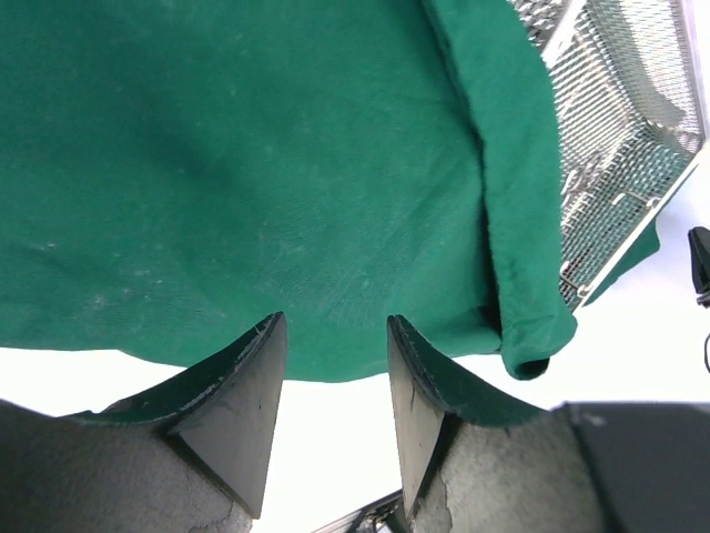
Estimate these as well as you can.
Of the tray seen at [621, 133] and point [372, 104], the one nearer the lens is point [372, 104].
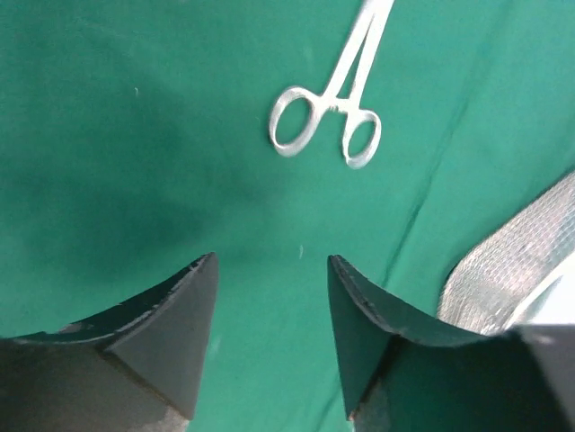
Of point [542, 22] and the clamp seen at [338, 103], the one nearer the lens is the clamp seen at [338, 103].
